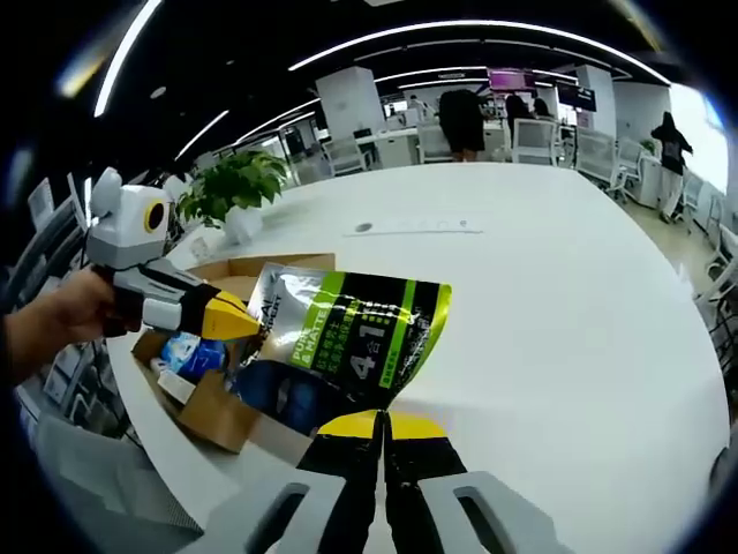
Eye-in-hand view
[INFO] the surface at (308, 419) z distance from camera: 145 mm
[INFO] shallower of the cardboard shoe box seen at (219, 404) and the potted plant seen at (235, 185): The cardboard shoe box
[INFO] the white counter seen at (555, 300) vs the surface at (514, 151) nearer: The white counter seen at (555, 300)
[INFO] the surface at (272, 396) vs the surface at (451, 375) farther: The surface at (451, 375)
[INFO] estimated 3D distance, the surface at (305, 328) to the potted plant seen at (235, 185): 644 mm
